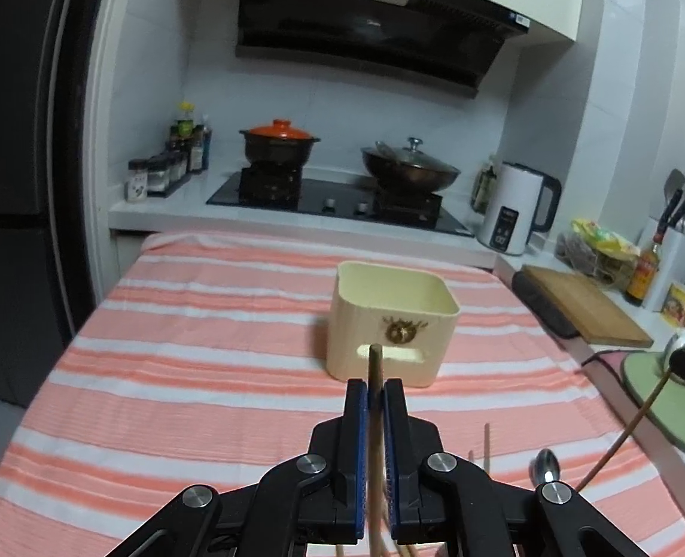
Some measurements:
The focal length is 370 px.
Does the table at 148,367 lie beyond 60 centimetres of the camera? Nope
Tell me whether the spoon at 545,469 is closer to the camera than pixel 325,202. Yep
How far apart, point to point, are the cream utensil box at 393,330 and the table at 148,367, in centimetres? 33.6 centimetres
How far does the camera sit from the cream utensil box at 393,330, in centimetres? 46.0 centimetres
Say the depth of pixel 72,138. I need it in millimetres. 640 millimetres
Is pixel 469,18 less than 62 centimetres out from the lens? Nope
